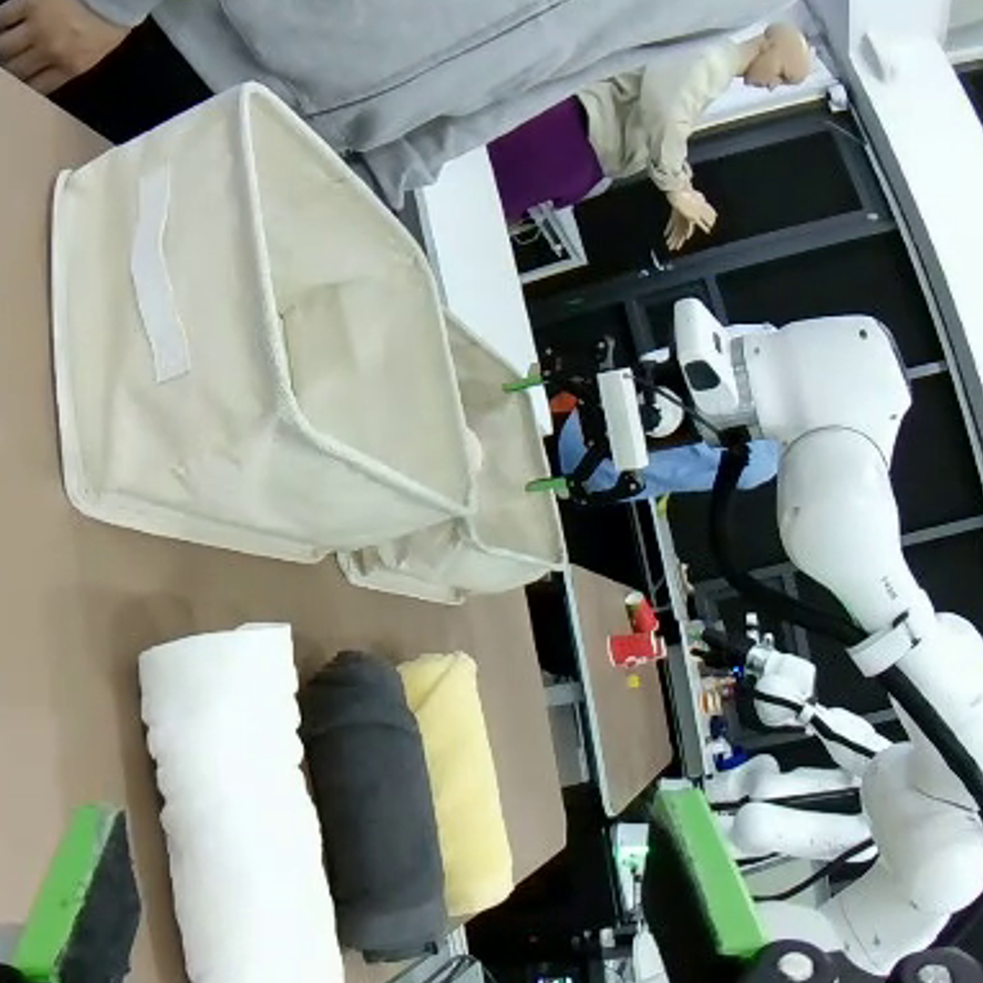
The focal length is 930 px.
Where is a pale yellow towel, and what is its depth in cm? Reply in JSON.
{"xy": [459, 773], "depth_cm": 72.6}
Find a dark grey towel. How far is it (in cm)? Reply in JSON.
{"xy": [371, 796], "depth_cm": 58.9}
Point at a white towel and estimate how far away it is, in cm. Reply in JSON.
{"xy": [240, 817], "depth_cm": 44.4}
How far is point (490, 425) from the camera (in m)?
0.990
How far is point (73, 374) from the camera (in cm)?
47.2
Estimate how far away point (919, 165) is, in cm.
370.6
